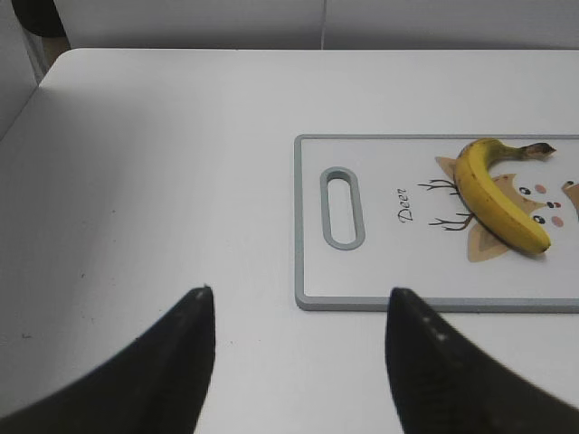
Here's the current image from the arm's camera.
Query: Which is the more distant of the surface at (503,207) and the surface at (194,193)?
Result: surface at (194,193)
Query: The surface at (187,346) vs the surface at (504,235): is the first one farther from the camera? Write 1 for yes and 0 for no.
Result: 0
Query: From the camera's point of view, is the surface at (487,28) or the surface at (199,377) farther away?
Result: surface at (487,28)
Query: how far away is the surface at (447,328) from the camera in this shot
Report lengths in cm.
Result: 9.4
